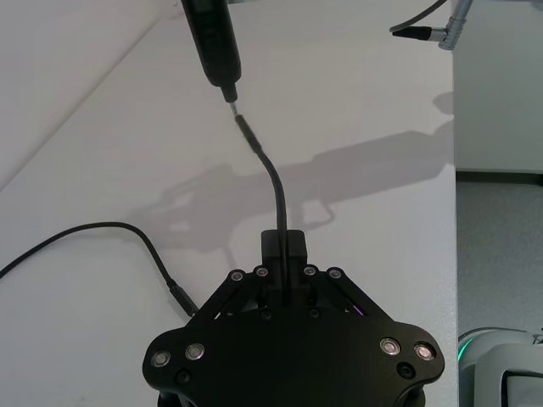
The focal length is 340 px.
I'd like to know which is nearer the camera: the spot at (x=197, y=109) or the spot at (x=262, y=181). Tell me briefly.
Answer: The spot at (x=262, y=181), I think.
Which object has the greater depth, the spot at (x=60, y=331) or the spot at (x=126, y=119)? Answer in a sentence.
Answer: It's the spot at (x=126, y=119).
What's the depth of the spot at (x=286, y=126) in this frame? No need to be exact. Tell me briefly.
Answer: 36 cm from the camera.
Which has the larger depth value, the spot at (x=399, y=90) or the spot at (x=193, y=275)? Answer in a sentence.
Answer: The spot at (x=399, y=90) is deeper.
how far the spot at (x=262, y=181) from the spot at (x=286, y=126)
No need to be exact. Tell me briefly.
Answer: Straight line: 8 cm.
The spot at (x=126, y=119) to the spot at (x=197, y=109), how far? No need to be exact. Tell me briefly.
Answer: Just about 9 cm.
